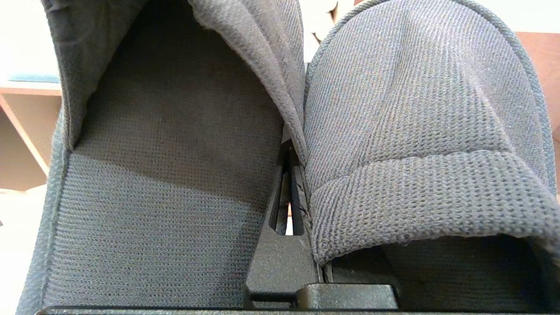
From the lens, the spot at pixel (46, 113) is about 77.2 centimetres away.
Measured in 3D, the distance from the spot at pixel (40, 74) to the spot at pixel (43, 69) is 1.5 centimetres.
The camera sees the spot at pixel (29, 96) at a depth of 70.8 centimetres.
